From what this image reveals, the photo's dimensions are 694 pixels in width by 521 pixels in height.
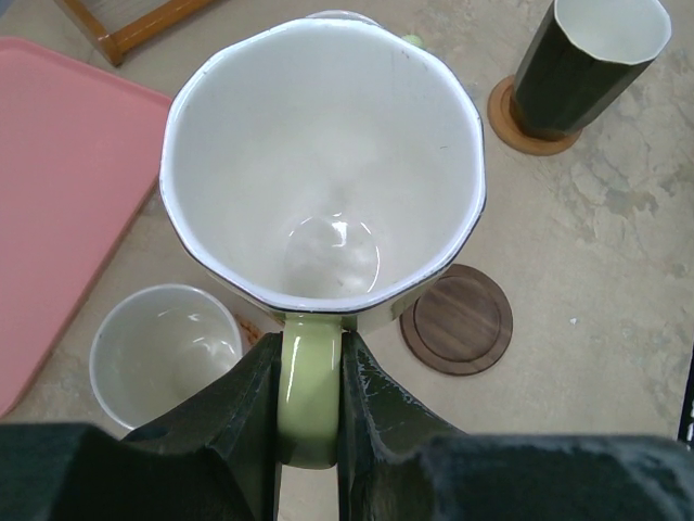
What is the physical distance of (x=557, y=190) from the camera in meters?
0.419

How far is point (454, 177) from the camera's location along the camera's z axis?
0.125 m

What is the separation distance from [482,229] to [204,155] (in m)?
0.317

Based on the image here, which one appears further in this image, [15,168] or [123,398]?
[15,168]

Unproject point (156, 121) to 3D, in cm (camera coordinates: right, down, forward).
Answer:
(-17.2, -12.6, 41.8)

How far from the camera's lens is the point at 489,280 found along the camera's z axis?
38.3 cm

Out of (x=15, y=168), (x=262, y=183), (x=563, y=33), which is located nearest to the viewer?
(x=262, y=183)

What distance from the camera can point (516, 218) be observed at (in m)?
0.408

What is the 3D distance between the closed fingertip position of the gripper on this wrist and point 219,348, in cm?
21.8

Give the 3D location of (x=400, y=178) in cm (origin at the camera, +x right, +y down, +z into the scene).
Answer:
(1.7, -2.6, 14.8)

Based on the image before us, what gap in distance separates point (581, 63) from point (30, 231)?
44.5cm

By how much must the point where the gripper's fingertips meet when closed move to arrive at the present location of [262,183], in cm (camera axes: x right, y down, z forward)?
(-1.6, -5.1, 0.1)

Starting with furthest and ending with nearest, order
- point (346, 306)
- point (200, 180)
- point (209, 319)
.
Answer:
point (209, 319) > point (200, 180) > point (346, 306)

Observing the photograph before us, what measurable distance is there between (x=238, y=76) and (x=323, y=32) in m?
0.026

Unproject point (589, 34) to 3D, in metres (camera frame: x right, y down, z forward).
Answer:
(0.182, -0.170, 0.352)

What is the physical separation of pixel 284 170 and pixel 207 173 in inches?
1.19

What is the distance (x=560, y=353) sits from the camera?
0.372 m

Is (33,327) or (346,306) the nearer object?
(346,306)

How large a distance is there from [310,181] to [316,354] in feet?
0.227

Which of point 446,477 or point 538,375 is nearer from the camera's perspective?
point 446,477

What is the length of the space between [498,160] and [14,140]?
43.3 centimetres

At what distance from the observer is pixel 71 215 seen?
0.385m

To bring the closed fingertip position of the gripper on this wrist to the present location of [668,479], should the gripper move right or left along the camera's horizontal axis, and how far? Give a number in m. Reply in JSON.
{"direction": "right", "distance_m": 0.033}

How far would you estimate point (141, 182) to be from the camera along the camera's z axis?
0.398 meters

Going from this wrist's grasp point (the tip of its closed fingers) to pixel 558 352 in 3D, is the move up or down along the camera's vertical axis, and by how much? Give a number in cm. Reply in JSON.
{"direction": "down", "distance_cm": 4.7}

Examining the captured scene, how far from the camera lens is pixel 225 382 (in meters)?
0.097

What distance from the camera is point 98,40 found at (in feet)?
1.338
